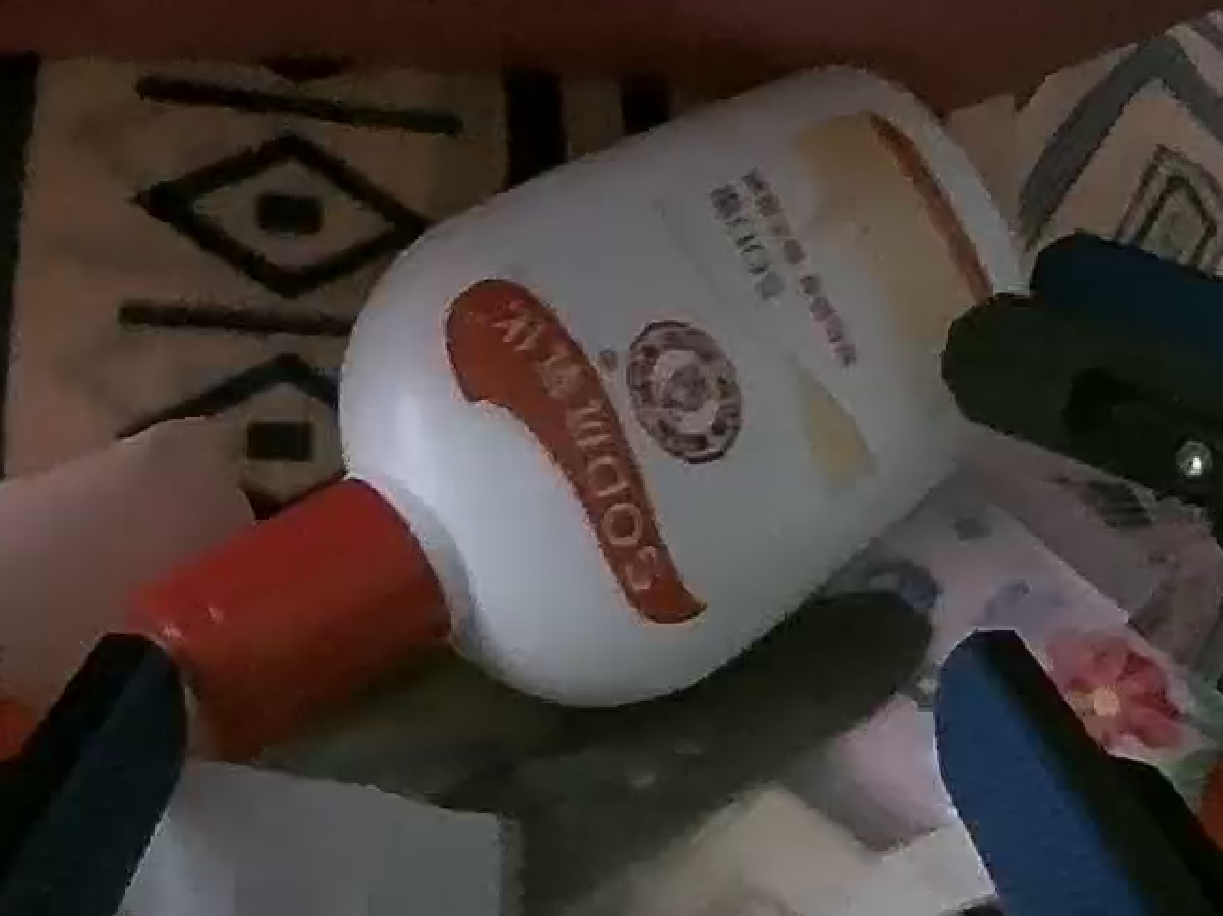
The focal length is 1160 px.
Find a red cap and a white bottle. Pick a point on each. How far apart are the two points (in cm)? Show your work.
Red cap: pixel (326, 599), depth ≈ 12.1 cm
White bottle: pixel (636, 397), depth ≈ 14.1 cm
Gap across the image ≈ 4.0 cm
Depth gap = 14.1 - 12.1 = 2.0 cm
Distance = sqrt(gap across the image^2 + depth gap^2) = sqrt(4.0^2 + 2.0^2) = 4.5 cm
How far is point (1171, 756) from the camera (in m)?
0.154
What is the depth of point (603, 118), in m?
0.188
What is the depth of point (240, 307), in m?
0.155
